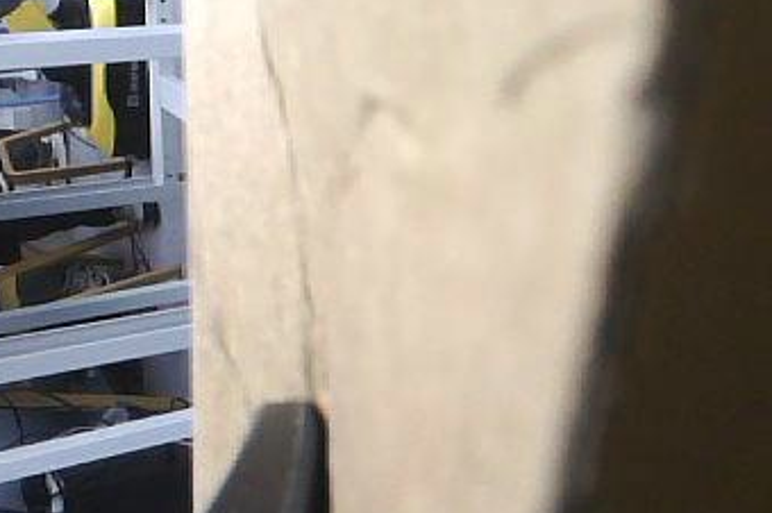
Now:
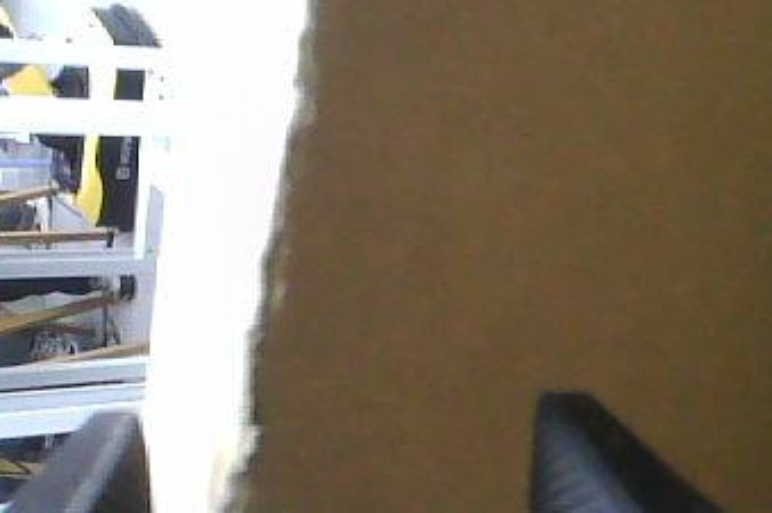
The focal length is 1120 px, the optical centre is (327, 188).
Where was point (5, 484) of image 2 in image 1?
[53, 418]
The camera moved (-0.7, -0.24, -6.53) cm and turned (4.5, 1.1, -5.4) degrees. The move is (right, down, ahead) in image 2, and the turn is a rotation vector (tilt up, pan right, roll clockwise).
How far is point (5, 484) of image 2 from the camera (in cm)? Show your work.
Match in image 1: (53, 418)
Lens distortion: small
Corrected for the turn = (53, 418) rotated by (-4.5, -1.1, 5.4) degrees = (0, 484)
Parallax in x = 0 - 5 = -5 px, too small to triangulate
Depth ≈ 321.1 cm
